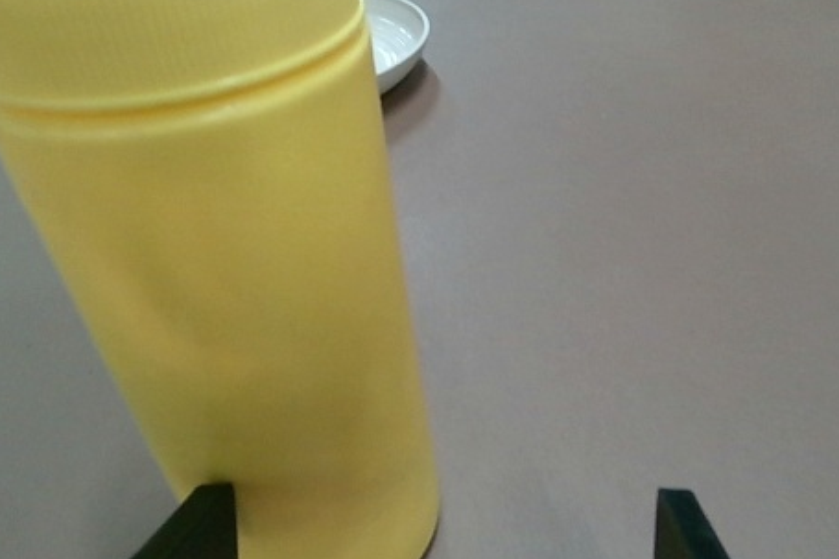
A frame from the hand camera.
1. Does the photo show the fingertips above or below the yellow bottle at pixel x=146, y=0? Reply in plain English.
In the photo, the fingertips are below the yellow bottle at pixel x=146, y=0.
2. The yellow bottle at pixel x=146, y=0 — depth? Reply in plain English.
8.7 cm or so.
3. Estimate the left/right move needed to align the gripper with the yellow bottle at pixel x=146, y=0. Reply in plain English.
For the yellow bottle at pixel x=146, y=0: 3.3 cm to the left.
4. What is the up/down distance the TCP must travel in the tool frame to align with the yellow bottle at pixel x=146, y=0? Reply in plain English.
Nudge it 9.8 cm up.
